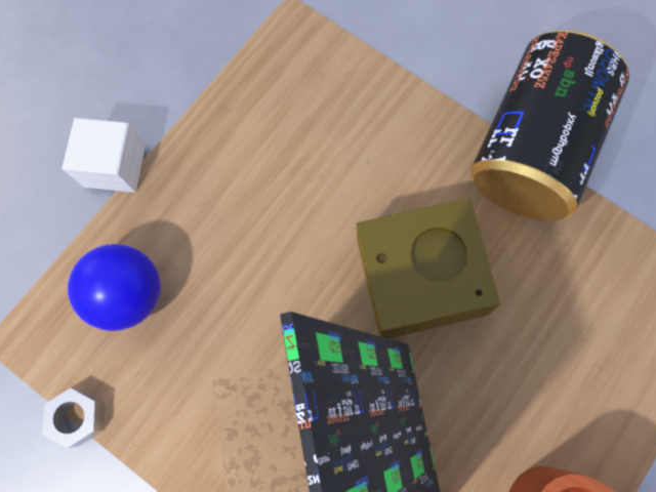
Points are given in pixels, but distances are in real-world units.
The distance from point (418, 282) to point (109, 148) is 22.8 cm.
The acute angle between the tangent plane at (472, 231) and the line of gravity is 90°.
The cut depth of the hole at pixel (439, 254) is 0.5 cm.
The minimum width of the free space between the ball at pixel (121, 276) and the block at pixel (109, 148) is 4.7 cm.
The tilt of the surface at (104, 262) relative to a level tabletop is 22°.
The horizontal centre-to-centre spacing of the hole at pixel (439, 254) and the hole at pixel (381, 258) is 3.6 cm.
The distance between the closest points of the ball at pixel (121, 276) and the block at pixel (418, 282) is 13.4 cm.
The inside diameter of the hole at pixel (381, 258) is 0.7 cm.
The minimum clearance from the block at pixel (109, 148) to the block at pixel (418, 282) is 16.5 cm.
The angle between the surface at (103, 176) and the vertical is 2°.
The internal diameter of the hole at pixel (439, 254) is 3.6 cm.
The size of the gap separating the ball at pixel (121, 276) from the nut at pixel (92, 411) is 4.2 cm.
